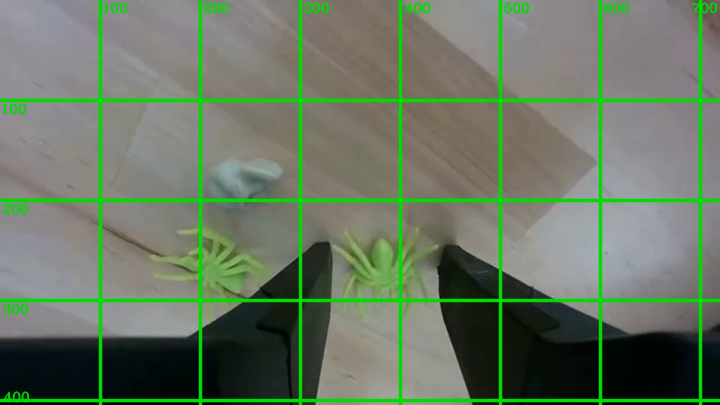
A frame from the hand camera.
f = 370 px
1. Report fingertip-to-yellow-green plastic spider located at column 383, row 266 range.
0.3 cm.
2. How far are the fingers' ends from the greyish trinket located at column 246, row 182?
4.8 cm.
